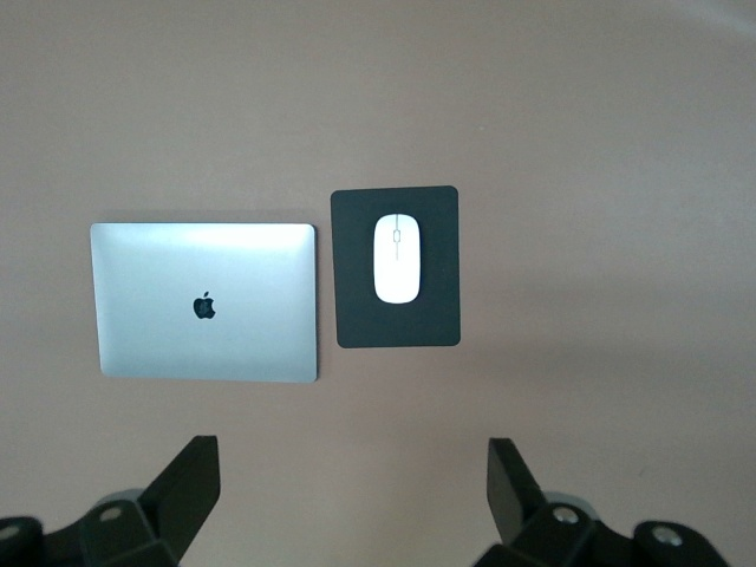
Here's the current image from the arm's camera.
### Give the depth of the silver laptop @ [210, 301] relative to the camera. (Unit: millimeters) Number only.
611

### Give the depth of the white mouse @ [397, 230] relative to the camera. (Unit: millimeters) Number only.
578

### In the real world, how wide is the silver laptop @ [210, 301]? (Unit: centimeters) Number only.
21.0

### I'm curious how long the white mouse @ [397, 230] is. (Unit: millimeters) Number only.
113

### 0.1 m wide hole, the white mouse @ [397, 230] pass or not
yes

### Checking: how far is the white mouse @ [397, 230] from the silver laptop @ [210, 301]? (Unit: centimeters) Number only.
26.6

